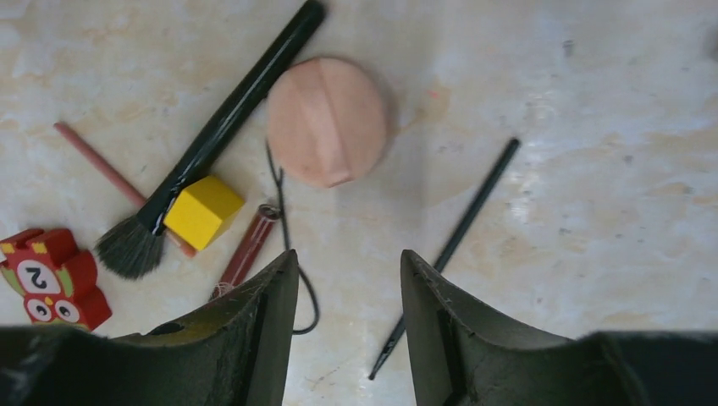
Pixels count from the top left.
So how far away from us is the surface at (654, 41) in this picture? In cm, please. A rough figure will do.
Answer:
14
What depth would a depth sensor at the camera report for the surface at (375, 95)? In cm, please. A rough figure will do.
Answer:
16
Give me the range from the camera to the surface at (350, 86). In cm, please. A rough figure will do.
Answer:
16
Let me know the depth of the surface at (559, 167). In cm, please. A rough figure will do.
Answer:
17
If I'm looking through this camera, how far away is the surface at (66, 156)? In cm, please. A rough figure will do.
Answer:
21
